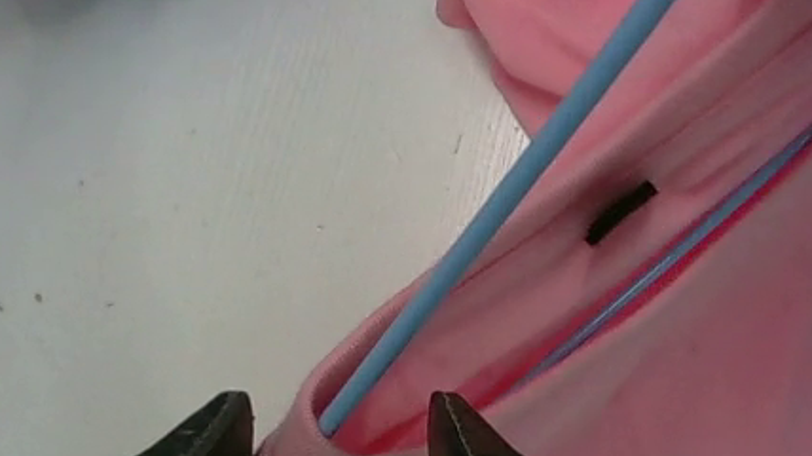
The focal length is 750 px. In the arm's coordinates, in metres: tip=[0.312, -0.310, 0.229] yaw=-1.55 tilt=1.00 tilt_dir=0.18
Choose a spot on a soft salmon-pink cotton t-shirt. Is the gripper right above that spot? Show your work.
Soft salmon-pink cotton t-shirt: at (735, 379)
Spot straight below the gripper: (327, 396)
Offset right in the picture ≈ 0.121 m
Offset up in the picture ≈ 0.002 m
Picture right, in the arm's axes = (cos(yaw), sin(yaw)) = (cos(-1.55), sin(-1.55)) = (0.021, -1.000)
Picture up, in the arm's axes = (-sin(yaw), cos(yaw)) = (1.000, 0.021)
Move = offset right · picture right + offset up · picture up = 0.121 · (0.021, -1.000) + 0.002 · (1.000, 0.021) = (0.005, -0.121) m
Target = tip + move = (0.312, -0.310) + (0.005, -0.121) = (0.317, -0.431) m
Length of the move = √(0.005² + (-0.121)²) = 0.121 m
Lined up (within 0.02 m)? 0.121 ≥ 0.02, so no
